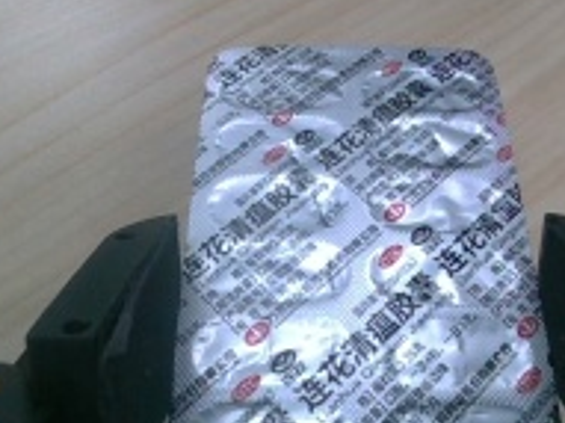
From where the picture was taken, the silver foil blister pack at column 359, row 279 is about 98 mm away.
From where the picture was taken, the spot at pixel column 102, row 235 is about 150 mm away.
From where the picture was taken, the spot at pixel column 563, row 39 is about 193 mm away.
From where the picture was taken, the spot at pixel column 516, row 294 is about 96 mm away.
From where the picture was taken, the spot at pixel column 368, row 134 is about 118 mm away.
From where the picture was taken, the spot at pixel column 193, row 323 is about 96 mm away.
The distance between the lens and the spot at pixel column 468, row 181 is 109 mm.
